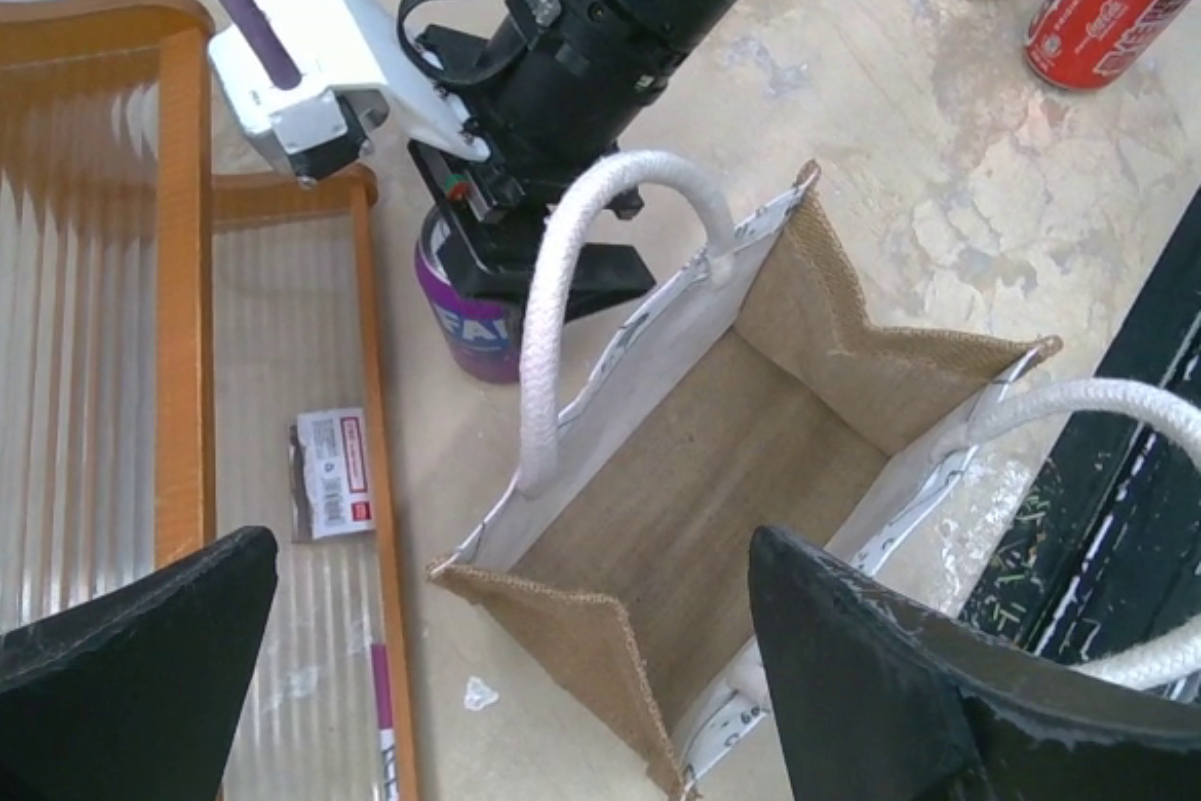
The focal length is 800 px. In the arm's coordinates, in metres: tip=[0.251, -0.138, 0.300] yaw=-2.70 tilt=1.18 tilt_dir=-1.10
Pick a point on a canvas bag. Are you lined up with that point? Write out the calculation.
Canvas bag: at (709, 467)
Where the gripper would land if lowered vertically: (557, 621)
Error right in the image ≈ 0.076 m
Error up in the image ≈ 0.092 m
Image right, in the arm's axes = (cos(yaw), sin(yaw)) = (cos(-2.70), sin(-2.70)) = (-0.904, -0.427)
Image up, in the arm's axes = (-sin(yaw), cos(yaw)) = (0.427, -0.904)
Move = error right × image right + error up × image up = 0.076 × (-0.904, -0.427) + 0.092 × (0.427, -0.904) = (-0.029, -0.116) m
New position = tip + move = (0.251, -0.138) + (-0.029, -0.116) = (0.222, -0.254) m
Distance to move = √((-0.029)² + (-0.116)²) = 0.120 m
Lined up (within 0.02 m)? 0.120 ≥ 0.02, so no
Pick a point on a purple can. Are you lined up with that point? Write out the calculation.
Purple can: at (475, 323)
Where the gripper would land if lowered vertically: (557, 621)
Error right in the image ≈ -0.040 m
Error up in the image ≈ 0.140 m
Image right, in the arm's axes = (cos(yaw), sin(yaw)) = (cos(-2.70), sin(-2.70)) = (-0.904, -0.427)
Image up, in the arm's axes = (-sin(yaw), cos(yaw)) = (0.427, -0.904)
Move = error right × image right + error up × image up = -0.040 × (-0.904, -0.427) + 0.140 × (0.427, -0.904) = (0.096, -0.109) m
New position = tip + move = (0.251, -0.138) + (0.096, -0.109) = (0.347, -0.247) m
Distance to move = √(0.096² + (-0.109)²) = 0.145 m
Lined up (within 0.02 m)? 0.145 ≥ 0.02, so no
